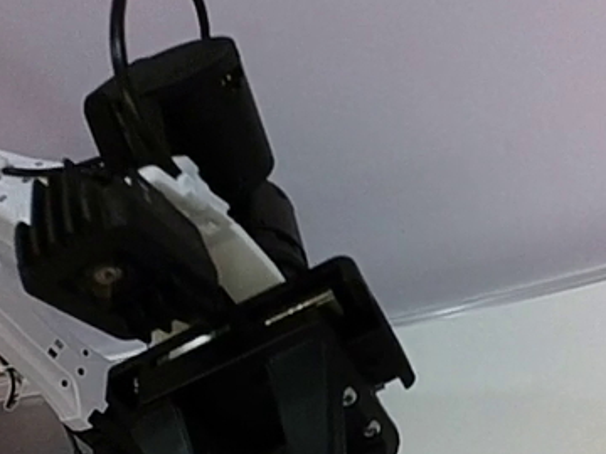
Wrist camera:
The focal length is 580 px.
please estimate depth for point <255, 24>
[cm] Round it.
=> About 52 centimeters from the camera.
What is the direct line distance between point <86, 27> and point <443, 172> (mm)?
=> About 404 millimeters.
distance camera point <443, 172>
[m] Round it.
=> Point <443, 172> sits about 0.62 meters away.
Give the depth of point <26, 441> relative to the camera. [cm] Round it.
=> 65 centimeters, roughly.
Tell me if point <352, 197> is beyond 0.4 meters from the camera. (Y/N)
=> Y.
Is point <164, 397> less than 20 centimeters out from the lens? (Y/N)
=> Y.
